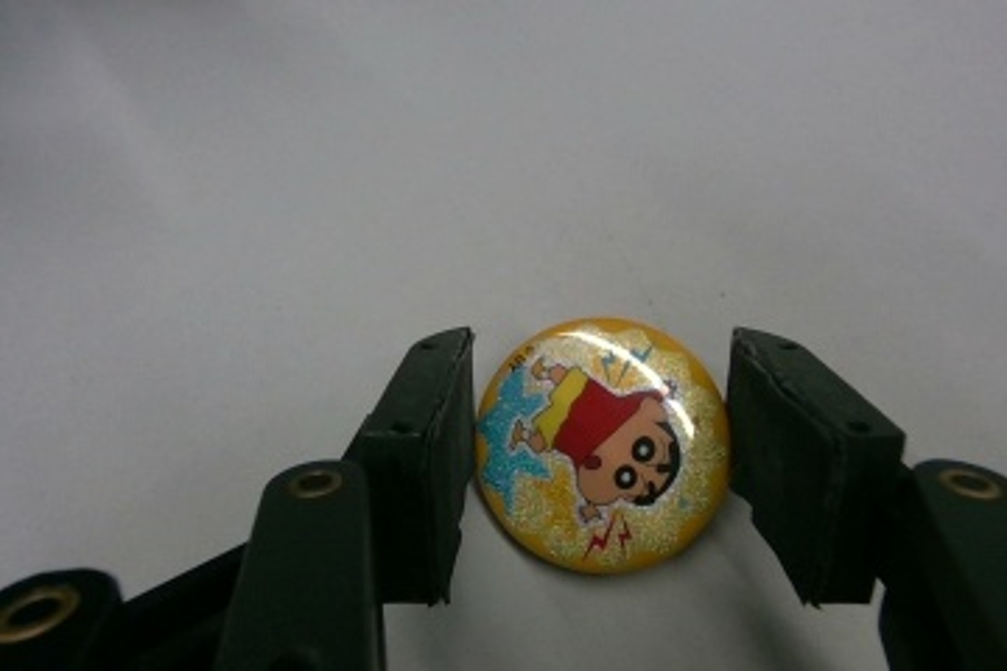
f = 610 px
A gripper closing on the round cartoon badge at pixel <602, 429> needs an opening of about 36 millimeters.
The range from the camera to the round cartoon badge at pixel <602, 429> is 87 millimeters.
